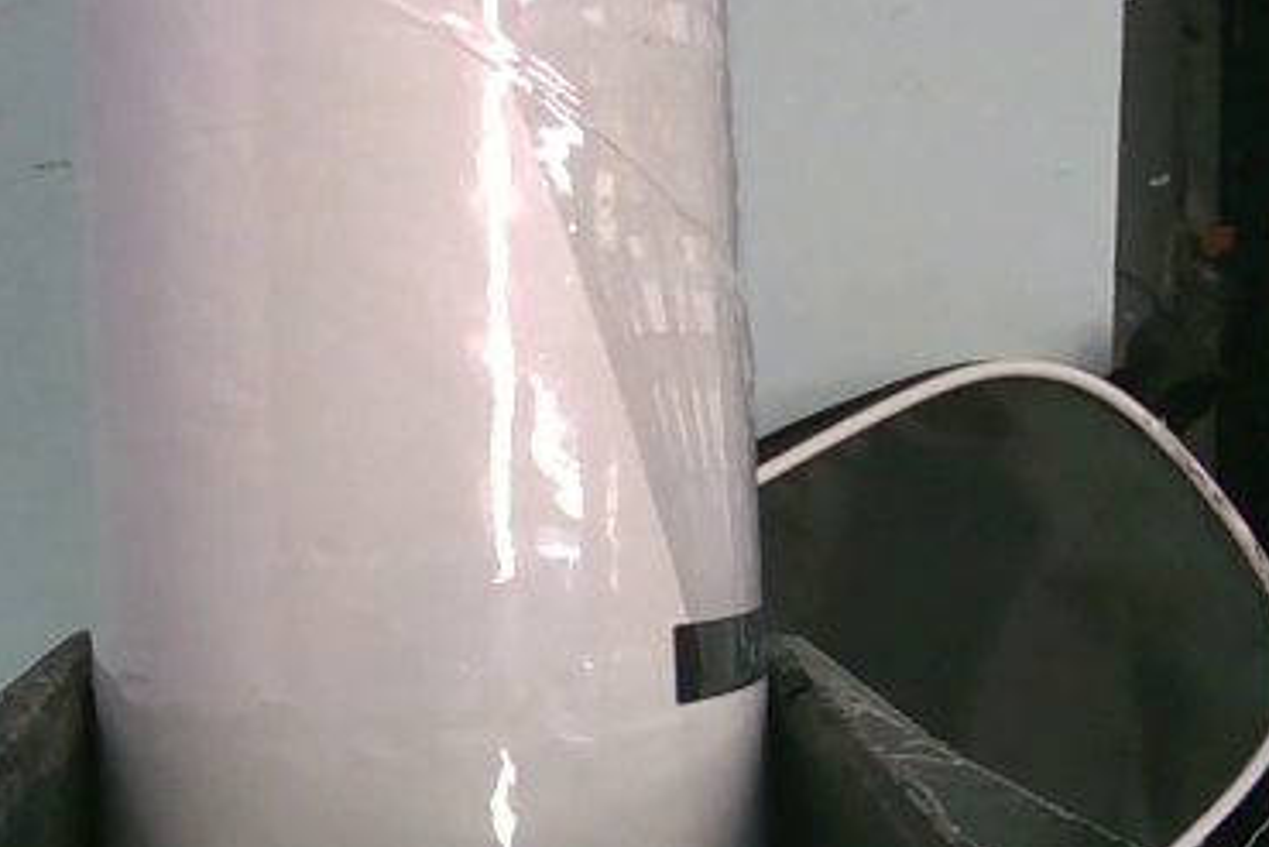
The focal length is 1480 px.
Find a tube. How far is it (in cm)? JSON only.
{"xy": [409, 351], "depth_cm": 10.7}
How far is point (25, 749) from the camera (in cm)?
11.1
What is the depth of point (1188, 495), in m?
0.282
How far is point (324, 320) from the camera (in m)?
0.107
